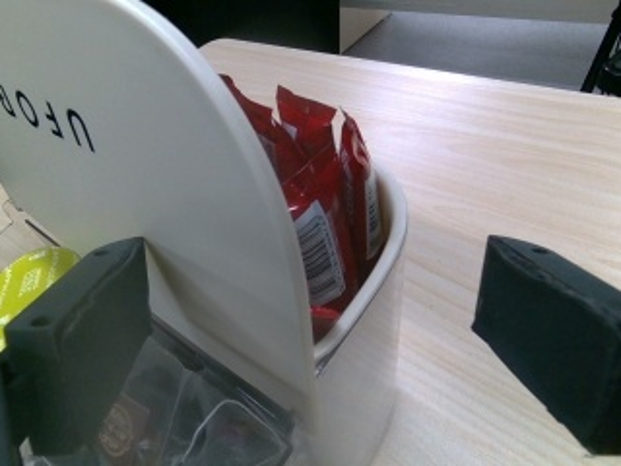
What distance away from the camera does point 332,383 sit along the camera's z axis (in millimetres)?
103

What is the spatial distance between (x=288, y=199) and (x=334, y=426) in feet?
0.22

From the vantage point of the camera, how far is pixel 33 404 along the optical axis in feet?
0.19

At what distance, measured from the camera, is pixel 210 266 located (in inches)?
3.39

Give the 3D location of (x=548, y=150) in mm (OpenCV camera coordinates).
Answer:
(177, -62, 329)

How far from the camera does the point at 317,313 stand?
0.10 m

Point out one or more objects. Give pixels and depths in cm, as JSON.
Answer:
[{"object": "red packets", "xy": [328, 216], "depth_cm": 11.4}]

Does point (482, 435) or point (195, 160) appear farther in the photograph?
point (482, 435)

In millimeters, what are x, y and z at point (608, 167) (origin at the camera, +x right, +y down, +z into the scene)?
(206, -45, 309)

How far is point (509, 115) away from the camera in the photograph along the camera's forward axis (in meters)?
0.37

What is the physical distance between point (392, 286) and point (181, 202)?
0.223ft

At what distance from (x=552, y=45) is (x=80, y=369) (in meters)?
1.83

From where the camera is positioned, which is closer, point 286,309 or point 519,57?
point 286,309

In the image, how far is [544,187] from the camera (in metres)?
0.30

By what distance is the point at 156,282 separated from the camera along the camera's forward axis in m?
0.10

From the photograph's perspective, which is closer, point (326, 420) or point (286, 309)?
point (286, 309)

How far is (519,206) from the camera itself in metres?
0.30

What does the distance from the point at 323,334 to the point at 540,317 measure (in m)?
0.04
